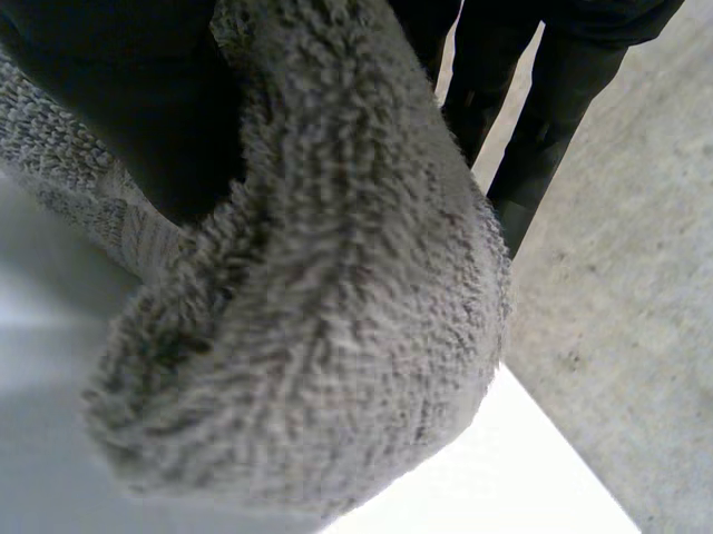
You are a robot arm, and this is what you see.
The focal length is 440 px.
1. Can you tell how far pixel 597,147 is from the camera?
Depth: 569 millimetres.
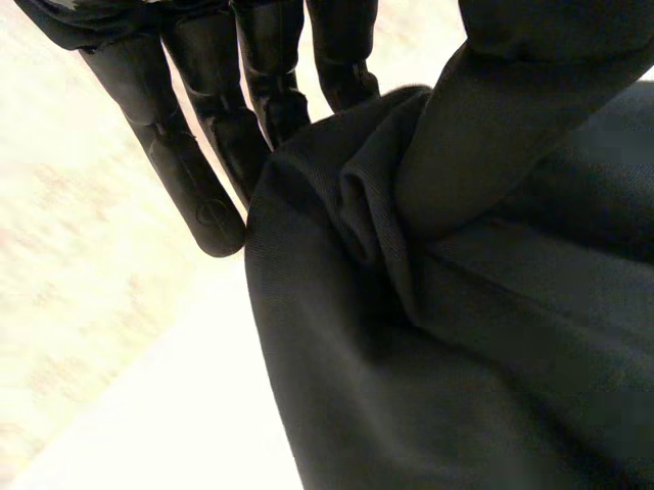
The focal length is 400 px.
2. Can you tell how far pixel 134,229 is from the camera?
Depth: 580 millimetres.
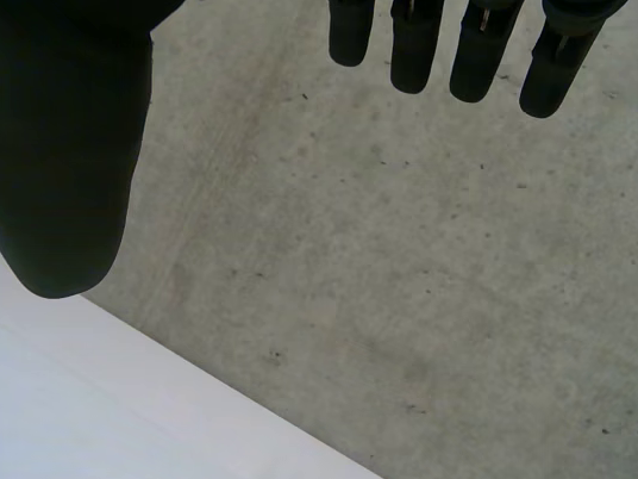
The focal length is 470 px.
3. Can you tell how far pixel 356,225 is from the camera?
Depth: 659 millimetres.
